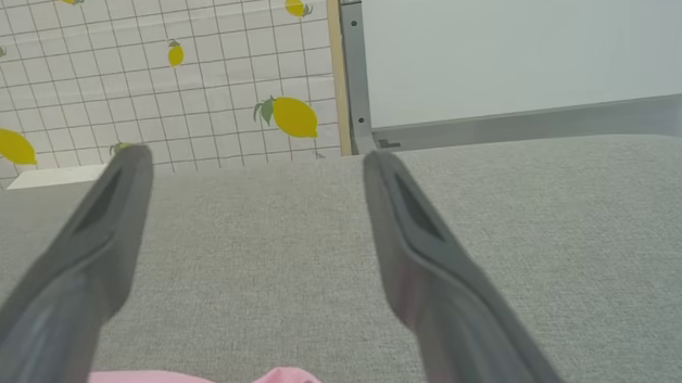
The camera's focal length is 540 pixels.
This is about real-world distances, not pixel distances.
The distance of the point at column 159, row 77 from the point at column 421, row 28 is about 20.3in.
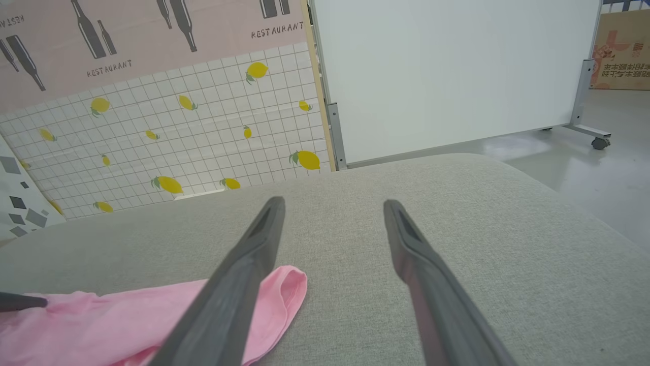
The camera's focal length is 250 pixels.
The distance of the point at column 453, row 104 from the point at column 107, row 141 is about 54.5in.
